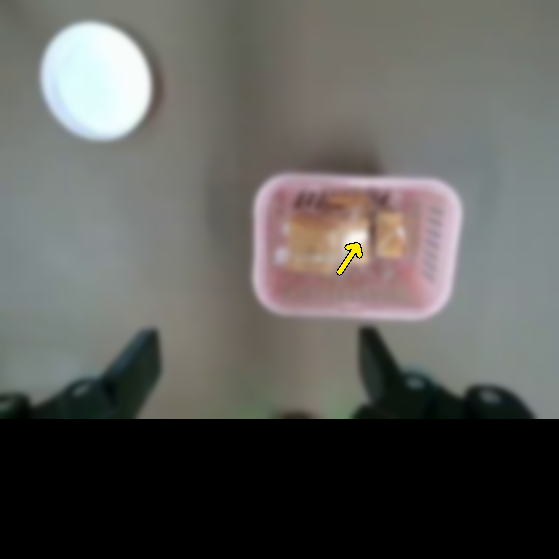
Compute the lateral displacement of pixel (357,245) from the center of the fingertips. right 12.1 cm
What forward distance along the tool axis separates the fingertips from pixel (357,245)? 34.2 cm
